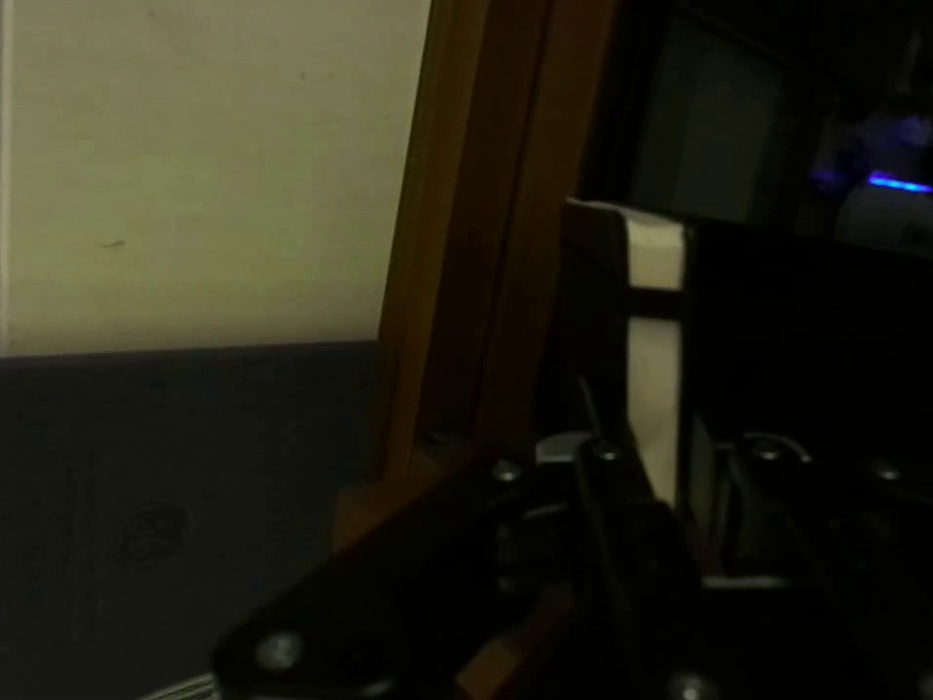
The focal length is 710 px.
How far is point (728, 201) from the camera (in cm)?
46.0
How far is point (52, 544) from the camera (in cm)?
24.6
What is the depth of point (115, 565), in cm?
26.3
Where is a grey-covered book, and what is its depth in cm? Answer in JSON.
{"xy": [145, 456], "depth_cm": 25.9}
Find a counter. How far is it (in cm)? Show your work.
Pixel: (214, 175)
Edges: (2, 177), (402, 177)
Span in the image = 402 - 2 = 400 px
Physical span: about 13.9 cm
Depth = focal length * physical span / span in the image = 710 * 13.9 / 400 = 24.7 cm
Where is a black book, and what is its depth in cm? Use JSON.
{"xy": [654, 390], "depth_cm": 14.8}
